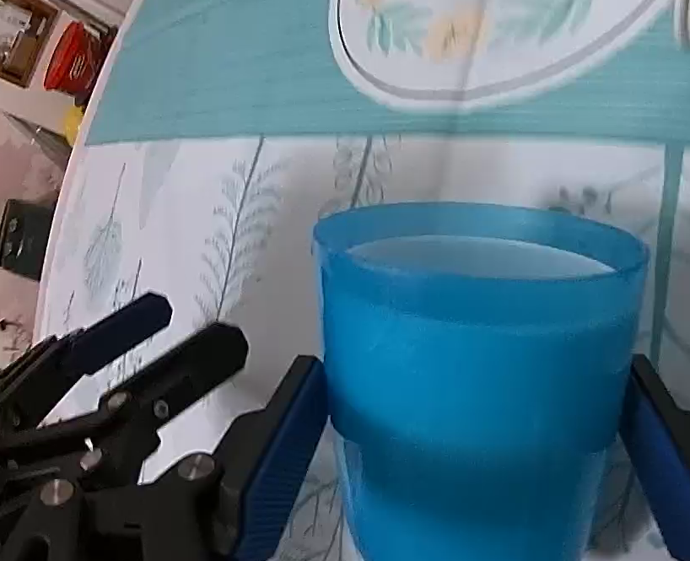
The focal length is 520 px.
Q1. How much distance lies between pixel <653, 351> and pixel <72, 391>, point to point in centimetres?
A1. 45.4 cm.

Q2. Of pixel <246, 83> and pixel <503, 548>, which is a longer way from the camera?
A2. Pixel <246, 83>.

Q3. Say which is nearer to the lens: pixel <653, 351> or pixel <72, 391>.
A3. Pixel <653, 351>.

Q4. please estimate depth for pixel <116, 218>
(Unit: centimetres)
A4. 39.9 cm.

